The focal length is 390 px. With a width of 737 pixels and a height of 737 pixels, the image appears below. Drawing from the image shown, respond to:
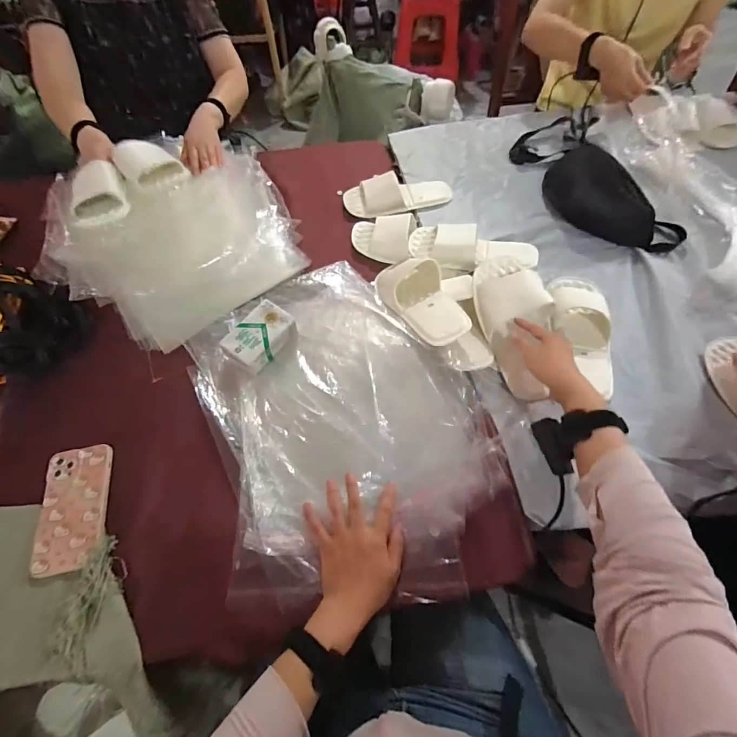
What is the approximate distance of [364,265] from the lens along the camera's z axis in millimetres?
740

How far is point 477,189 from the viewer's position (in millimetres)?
844

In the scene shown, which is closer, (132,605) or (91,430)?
(132,605)

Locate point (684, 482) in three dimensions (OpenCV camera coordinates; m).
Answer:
(0.414, 0.150, 0.519)

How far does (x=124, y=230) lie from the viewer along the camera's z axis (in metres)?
0.67

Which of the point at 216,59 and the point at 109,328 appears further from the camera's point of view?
the point at 216,59

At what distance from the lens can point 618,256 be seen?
0.71 meters

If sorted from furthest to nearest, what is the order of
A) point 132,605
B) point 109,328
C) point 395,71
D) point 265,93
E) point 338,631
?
point 265,93 → point 395,71 → point 109,328 → point 132,605 → point 338,631

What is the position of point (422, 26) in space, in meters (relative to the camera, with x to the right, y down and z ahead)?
(0.264, -1.683, 1.972)

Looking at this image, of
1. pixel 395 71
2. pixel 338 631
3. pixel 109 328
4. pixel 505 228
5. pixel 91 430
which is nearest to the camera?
pixel 338 631

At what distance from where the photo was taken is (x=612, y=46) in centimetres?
77.6

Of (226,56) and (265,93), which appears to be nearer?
(226,56)

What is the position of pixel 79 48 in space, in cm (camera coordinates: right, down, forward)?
(-61.1, -67.5, 83.2)

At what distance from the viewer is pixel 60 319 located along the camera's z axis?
628mm

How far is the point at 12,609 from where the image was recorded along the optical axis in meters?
0.44

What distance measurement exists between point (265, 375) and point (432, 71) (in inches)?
82.09

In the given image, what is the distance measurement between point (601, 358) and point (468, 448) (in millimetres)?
273

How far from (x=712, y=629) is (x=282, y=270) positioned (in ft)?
2.36

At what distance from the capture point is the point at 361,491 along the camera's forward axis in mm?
516

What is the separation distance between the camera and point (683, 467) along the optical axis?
0.52m

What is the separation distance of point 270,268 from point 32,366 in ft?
1.32

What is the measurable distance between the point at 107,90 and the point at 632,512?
1.23 meters

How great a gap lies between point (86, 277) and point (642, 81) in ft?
3.52
